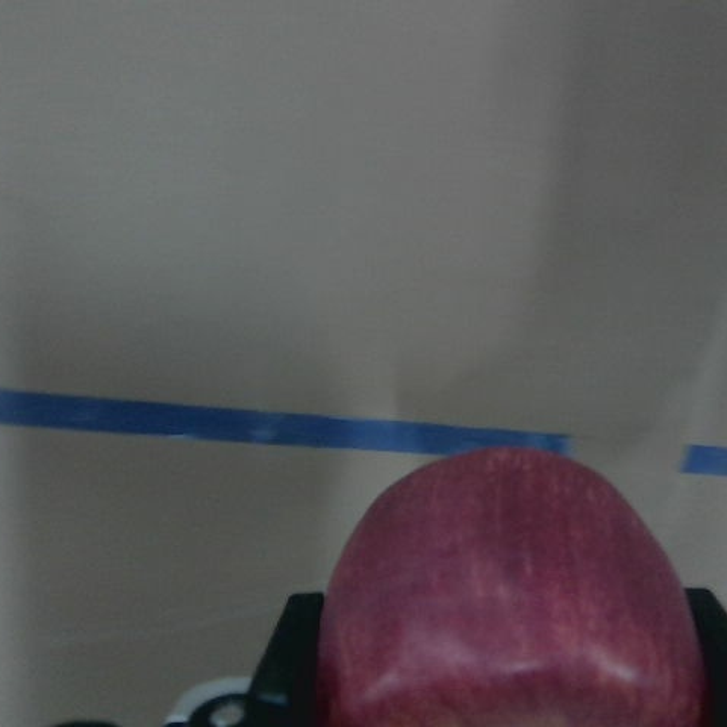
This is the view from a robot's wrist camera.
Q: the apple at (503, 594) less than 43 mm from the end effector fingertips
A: Yes.
